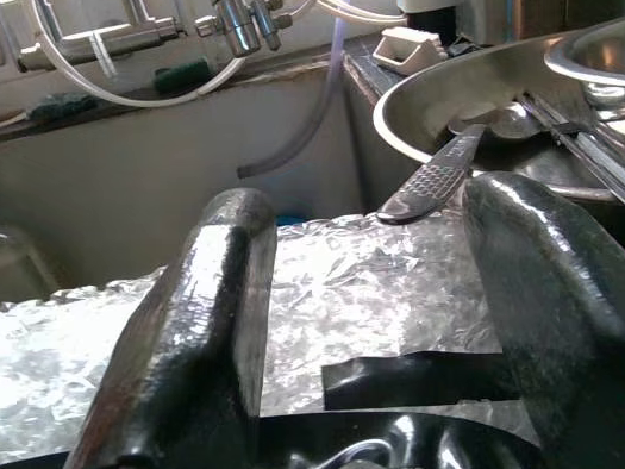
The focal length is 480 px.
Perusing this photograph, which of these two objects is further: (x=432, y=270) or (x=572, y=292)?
(x=432, y=270)

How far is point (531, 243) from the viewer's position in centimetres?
7.4

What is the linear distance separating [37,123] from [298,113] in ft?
0.949

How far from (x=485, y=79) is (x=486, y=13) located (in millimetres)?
126

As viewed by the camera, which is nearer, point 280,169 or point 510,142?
point 510,142

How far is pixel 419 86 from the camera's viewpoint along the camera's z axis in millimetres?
221

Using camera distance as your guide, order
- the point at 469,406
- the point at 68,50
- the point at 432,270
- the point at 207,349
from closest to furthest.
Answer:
the point at 207,349 < the point at 469,406 < the point at 432,270 < the point at 68,50

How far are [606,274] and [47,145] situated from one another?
57.9 centimetres

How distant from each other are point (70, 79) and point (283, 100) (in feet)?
0.721

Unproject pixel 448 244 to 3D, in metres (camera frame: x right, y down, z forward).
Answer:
(0.035, 0.002, 0.125)

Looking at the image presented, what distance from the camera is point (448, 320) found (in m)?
0.109

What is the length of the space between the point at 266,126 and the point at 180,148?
10.0cm

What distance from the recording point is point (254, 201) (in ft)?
0.310

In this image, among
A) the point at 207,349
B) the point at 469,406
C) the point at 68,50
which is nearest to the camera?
the point at 207,349

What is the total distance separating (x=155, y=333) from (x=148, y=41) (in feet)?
1.654

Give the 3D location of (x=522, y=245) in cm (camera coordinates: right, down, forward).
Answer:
(3.3, 0.2, 7.7)

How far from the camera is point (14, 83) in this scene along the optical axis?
1.811 feet

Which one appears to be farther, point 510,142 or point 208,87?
point 208,87

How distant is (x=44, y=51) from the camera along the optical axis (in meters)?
0.478

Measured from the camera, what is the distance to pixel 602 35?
19.1 cm

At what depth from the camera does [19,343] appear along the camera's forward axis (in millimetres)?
128

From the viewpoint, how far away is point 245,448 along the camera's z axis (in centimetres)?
6.9

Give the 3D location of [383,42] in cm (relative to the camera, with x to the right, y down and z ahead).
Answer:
(6.0, -16.2, 39.3)
